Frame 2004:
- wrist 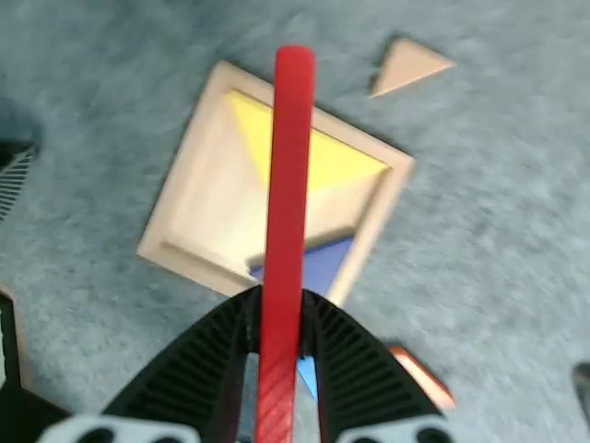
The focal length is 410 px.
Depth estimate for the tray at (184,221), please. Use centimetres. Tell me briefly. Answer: Roughly 24.6 cm.
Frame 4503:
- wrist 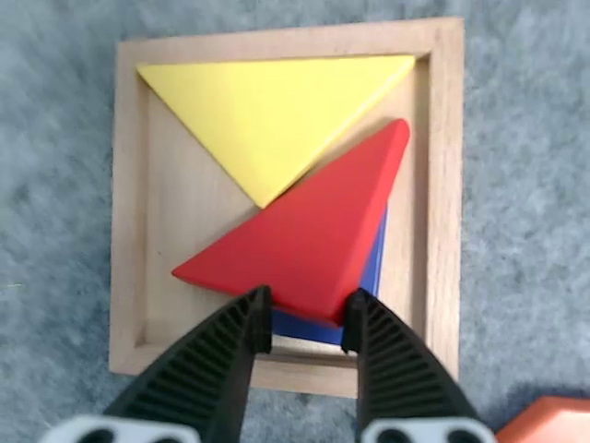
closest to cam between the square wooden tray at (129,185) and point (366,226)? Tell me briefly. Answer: That would be point (366,226).
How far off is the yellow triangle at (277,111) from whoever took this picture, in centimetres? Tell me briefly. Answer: Close to 14.2 cm.
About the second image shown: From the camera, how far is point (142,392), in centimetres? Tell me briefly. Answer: Estimated at 8.1 cm.
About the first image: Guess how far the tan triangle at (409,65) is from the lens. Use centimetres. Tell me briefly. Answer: Close to 22.6 cm.
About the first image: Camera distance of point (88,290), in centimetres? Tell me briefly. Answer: I'd estimate 25.4 cm.
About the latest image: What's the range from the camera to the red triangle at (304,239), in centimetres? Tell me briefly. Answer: Close to 12.6 cm.
